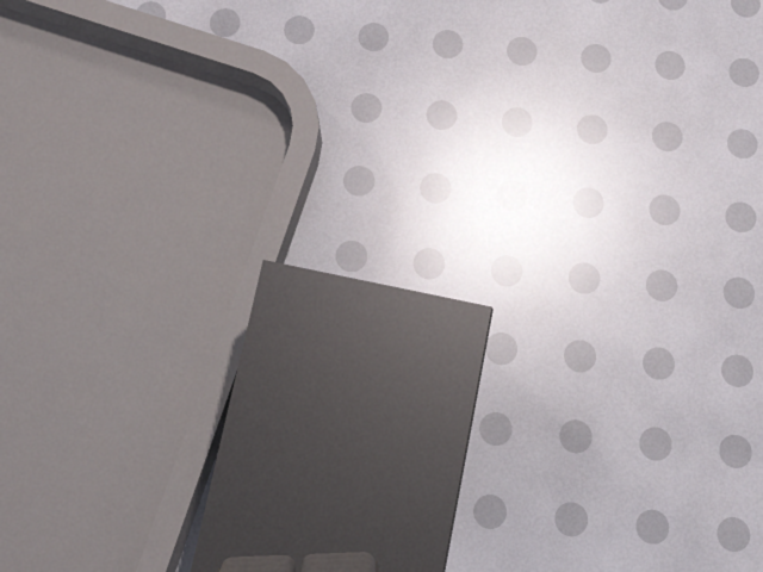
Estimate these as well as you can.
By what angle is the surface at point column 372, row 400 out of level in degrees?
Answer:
0°.
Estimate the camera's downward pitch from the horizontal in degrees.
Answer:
82°.
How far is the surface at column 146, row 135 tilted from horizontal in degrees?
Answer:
0°.
